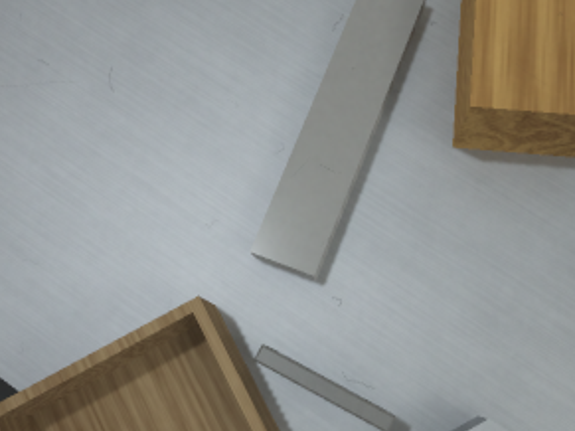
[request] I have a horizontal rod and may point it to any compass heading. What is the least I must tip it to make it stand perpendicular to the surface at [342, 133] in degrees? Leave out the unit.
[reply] 90
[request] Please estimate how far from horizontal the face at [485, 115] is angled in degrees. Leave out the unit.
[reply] 88
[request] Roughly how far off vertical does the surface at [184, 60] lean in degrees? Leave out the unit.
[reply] 90
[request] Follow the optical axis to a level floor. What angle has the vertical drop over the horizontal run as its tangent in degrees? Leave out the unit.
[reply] 75
